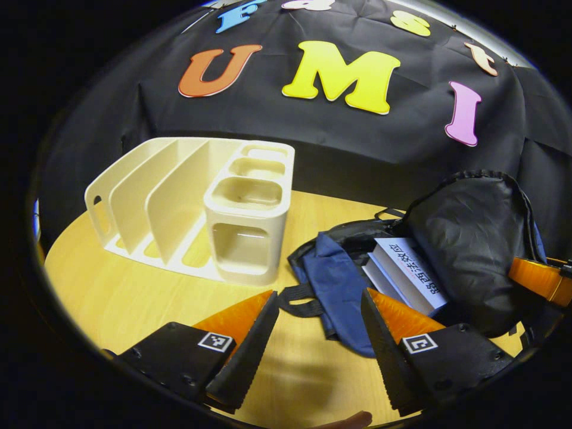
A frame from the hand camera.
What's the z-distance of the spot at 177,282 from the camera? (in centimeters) I'd estimate 23.7 cm.
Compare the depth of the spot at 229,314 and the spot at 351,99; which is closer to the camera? That would be the spot at 229,314.
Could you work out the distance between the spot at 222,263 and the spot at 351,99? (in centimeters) I'd say 55.6 cm.
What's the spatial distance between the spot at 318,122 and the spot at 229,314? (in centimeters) Roughly 54.5 cm in a straight line.
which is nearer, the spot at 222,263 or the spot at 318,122 Pretty sure it's the spot at 222,263.
